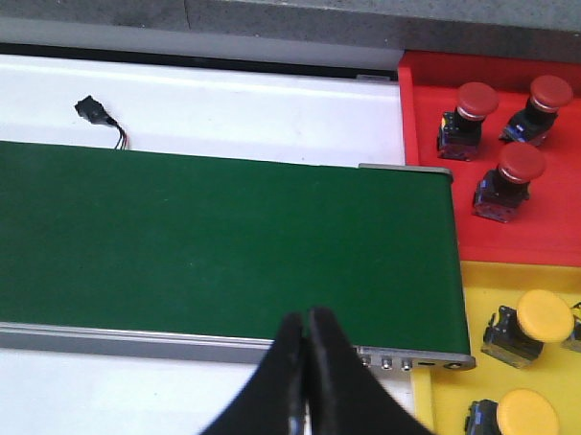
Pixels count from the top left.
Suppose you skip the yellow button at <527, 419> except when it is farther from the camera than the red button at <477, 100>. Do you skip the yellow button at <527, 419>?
yes
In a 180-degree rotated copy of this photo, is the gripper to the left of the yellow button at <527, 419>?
no
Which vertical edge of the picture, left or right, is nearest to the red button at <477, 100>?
right
